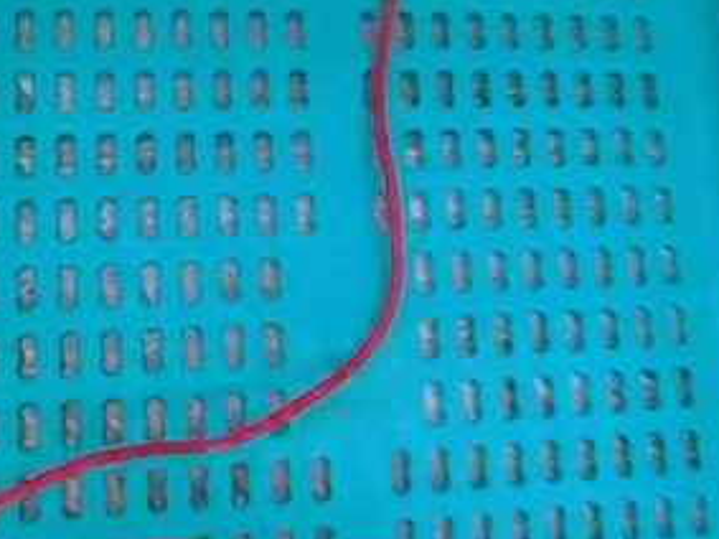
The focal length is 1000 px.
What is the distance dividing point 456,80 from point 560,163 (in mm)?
33

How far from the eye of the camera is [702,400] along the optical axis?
240mm

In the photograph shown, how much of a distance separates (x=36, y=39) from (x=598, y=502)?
0.168 m

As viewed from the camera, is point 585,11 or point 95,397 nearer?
point 95,397

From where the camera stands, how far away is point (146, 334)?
0.735ft

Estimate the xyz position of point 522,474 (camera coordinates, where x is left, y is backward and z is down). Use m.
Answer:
(-0.037, -0.230, 0.047)

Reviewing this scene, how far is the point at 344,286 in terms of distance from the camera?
231mm

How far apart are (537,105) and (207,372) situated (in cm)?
10.3

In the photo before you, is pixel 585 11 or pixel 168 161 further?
pixel 585 11

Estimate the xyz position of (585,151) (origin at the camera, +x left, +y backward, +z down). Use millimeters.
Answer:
(-56, -249, -29)

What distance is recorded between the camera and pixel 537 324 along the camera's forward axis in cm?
23.9

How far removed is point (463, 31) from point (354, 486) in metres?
0.113

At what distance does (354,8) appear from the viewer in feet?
0.801

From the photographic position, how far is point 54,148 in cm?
22.6

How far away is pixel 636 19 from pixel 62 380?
167 millimetres

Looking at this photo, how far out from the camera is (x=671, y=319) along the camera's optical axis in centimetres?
24.4

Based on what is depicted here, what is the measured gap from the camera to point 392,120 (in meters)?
0.240

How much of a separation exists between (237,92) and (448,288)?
6.8 centimetres

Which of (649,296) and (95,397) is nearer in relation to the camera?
(95,397)

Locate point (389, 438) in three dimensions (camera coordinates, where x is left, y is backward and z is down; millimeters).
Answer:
(-7, -226, 38)

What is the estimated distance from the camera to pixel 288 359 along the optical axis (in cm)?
22.6
